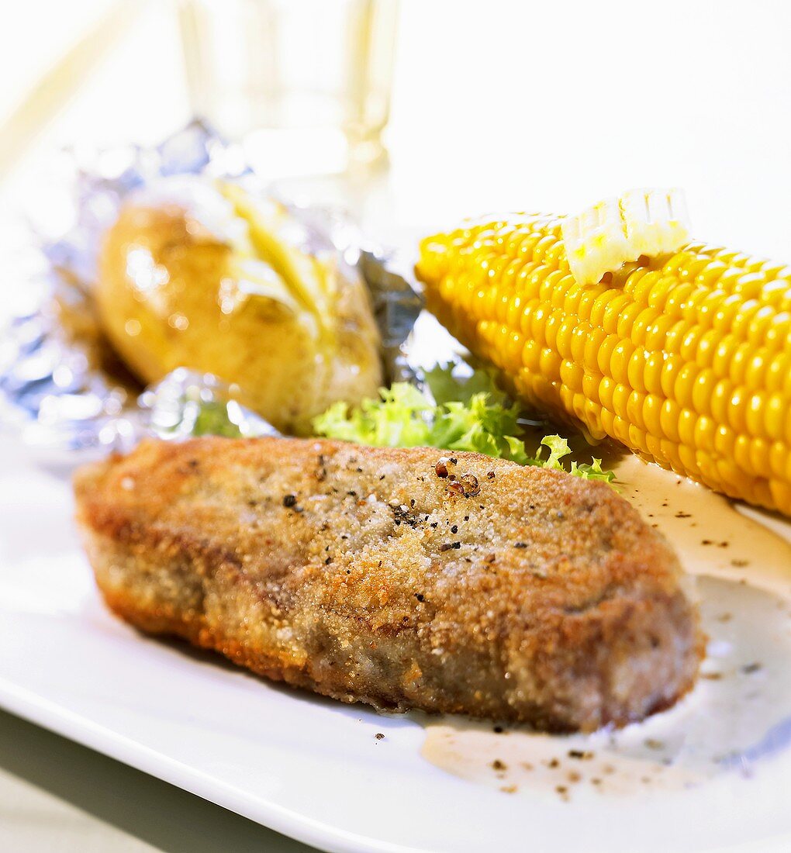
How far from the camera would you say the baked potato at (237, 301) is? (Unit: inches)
about 15.2 in

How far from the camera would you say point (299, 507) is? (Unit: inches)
about 11.6 in

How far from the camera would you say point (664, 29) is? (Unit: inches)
about 11.9 in

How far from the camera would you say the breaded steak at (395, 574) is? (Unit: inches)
about 10.8 in

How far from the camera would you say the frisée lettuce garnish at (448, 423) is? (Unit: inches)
about 12.0 in

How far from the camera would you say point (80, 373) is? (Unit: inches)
about 17.6 in

